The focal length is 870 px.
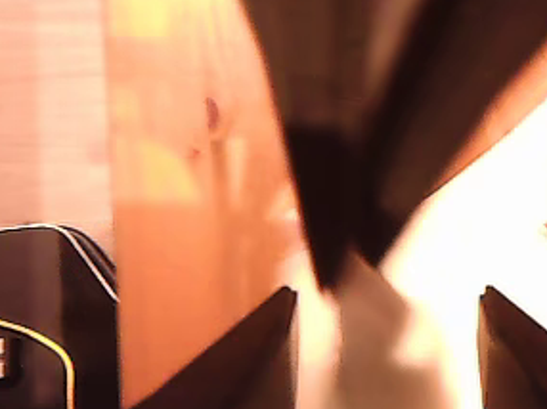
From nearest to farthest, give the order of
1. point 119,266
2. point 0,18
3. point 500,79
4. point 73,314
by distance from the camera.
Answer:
point 500,79 → point 119,266 → point 73,314 → point 0,18

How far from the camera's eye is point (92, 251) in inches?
42.62

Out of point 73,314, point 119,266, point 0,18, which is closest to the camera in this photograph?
point 119,266

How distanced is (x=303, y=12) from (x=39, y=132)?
117.0 centimetres

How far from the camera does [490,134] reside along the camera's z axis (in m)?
0.405

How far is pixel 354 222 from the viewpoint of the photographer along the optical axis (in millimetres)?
118

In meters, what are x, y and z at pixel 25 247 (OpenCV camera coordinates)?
(-0.282, 0.047, 1.051)

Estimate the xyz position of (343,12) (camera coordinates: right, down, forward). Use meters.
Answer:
(0.008, -0.022, 0.096)

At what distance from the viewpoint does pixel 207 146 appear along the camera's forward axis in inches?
15.70

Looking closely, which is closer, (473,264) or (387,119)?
(387,119)

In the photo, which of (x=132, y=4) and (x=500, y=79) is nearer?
(x=500, y=79)

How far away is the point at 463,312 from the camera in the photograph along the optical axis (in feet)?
1.246

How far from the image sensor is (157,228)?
1.269 feet

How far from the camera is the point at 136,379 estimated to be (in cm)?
36.8

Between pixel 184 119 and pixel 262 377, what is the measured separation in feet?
0.999

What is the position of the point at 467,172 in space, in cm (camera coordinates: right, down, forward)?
(9.0, -1.4, 39.9)

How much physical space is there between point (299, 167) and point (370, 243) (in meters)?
0.018

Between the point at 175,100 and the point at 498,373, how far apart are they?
30.9cm

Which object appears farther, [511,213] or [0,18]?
[0,18]

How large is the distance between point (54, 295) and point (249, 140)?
688mm

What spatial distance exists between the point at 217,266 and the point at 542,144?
0.163 m

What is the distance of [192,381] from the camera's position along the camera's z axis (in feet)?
0.338

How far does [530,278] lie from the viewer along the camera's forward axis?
38.6 cm
